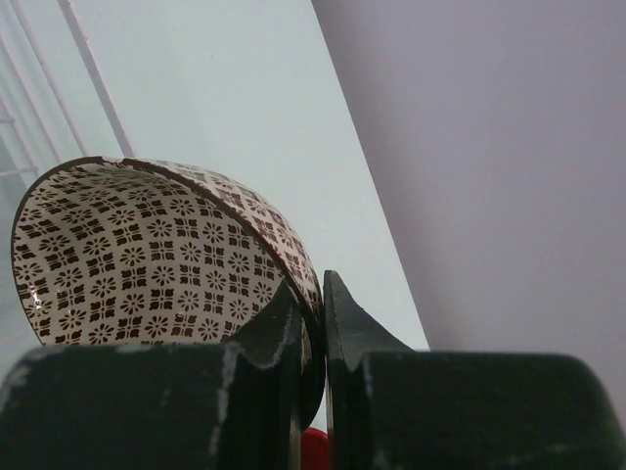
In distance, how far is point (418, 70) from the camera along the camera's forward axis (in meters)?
0.51

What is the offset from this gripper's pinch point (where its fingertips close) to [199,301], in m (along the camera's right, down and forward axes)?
(-0.056, 0.017, 0.036)

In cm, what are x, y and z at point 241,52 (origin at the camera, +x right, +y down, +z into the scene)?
(-8.4, -19.0, 41.9)

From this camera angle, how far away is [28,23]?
0.903ft

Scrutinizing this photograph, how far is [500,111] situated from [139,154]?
1.312ft

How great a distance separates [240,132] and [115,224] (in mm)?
253

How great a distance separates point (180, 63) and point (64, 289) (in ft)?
0.89

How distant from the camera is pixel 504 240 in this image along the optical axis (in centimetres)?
51.5

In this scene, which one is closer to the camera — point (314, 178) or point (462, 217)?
point (314, 178)

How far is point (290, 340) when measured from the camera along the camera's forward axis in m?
0.09

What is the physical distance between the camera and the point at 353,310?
10.5 centimetres

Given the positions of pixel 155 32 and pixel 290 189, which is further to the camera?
pixel 290 189

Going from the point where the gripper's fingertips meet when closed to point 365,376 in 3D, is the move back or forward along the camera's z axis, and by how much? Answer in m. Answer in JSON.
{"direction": "back", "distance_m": 0.107}

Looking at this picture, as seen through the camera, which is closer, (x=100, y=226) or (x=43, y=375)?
(x=43, y=375)

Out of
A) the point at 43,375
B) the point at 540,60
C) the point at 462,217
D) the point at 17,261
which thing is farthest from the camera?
the point at 462,217

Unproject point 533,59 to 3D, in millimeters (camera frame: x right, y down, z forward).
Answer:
(235, -186, 429)

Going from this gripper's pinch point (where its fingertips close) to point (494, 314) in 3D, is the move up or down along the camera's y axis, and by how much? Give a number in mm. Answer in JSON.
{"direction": "down", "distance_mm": 106}

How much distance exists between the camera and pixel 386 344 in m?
0.08

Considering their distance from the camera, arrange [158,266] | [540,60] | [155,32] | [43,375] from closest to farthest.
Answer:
[43,375]
[158,266]
[155,32]
[540,60]

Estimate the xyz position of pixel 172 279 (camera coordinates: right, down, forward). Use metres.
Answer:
(-0.069, 0.023, 0.183)

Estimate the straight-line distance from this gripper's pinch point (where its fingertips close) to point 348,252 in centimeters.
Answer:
34.3

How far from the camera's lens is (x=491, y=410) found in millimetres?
33

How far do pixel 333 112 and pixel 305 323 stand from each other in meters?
0.44

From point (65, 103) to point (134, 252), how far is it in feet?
0.59

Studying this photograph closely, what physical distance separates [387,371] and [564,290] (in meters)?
0.55

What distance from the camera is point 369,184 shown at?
21.59 inches

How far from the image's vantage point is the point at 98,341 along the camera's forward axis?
0.552 ft
